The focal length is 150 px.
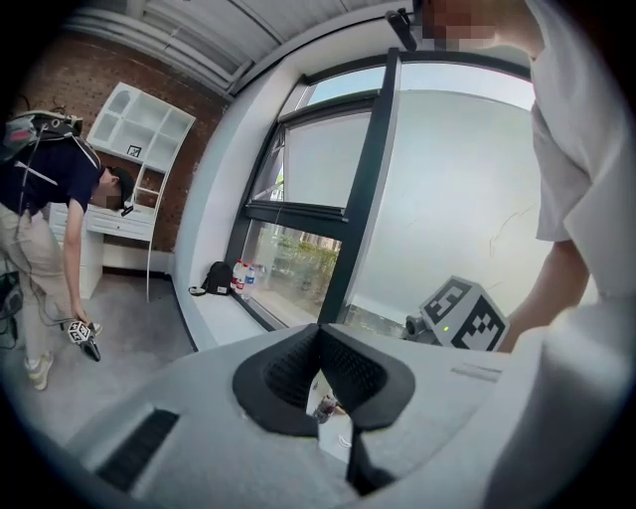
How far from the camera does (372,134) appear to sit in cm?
56.5

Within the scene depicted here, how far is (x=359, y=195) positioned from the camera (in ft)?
1.875

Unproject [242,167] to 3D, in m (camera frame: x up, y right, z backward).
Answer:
(0.626, -0.562, -0.965)

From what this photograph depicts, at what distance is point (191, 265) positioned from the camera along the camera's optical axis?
2.792ft

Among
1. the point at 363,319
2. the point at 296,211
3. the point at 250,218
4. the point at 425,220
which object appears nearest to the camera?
the point at 425,220

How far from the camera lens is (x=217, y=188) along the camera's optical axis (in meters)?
0.862

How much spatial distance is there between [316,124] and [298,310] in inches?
51.90

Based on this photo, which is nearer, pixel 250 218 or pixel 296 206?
pixel 296 206

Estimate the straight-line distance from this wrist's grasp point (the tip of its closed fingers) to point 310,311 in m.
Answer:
0.719

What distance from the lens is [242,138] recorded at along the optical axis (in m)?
0.876

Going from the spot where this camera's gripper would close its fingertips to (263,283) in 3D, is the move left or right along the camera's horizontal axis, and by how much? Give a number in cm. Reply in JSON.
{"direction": "left", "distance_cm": 38.4}

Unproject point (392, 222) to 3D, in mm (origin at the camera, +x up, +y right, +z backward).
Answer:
(127, 319, -605)

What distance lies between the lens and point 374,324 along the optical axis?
58.7 centimetres

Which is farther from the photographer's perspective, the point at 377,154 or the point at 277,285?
the point at 277,285

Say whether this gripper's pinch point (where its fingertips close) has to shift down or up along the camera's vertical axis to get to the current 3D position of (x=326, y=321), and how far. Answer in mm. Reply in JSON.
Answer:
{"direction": "down", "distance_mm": 232}

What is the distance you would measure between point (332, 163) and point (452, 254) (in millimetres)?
791

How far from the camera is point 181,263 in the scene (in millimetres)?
1077

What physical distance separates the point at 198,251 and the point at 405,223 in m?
1.232

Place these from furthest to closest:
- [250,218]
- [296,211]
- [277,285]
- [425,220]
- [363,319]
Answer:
[250,218]
[277,285]
[296,211]
[363,319]
[425,220]

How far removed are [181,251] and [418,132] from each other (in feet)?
6.525

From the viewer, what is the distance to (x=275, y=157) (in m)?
1.100

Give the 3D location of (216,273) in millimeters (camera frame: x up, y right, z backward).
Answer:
(-159, -720, -933)

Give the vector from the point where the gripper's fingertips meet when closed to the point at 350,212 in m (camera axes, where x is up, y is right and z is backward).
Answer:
(0.212, 0.121, -0.479)

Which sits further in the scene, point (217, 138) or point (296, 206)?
point (217, 138)

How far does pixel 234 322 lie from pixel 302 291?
446mm

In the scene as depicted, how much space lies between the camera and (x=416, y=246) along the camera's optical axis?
1.778ft

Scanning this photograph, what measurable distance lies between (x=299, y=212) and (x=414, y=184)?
56.6cm
